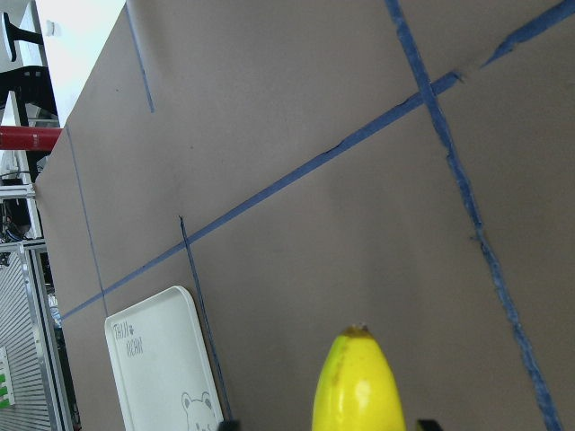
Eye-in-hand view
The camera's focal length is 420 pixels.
depth of the surface at (499, 266)
(in millimetres)
That's 279 millimeters.

Determine whether the surface at (138, 96) is positioned at a distance of less than 390 millimeters from the camera. Return a boolean.
False

The surface at (225, 298) or the surface at (361, 139): which one is nearer the camera?
The surface at (361, 139), by the look of it.

How much distance separates the camera from the surface at (515, 57), in millimetres?
The surface at (515, 57) sits about 260 millimeters away.

Judging from the image, how far is the surface at (205, 92) from the surface at (135, 207), in millimetres?
Best guess: 288 millimeters.

Would you say the surface at (205, 92) sits under 200 millimeters away from the camera? Return a boolean.
False

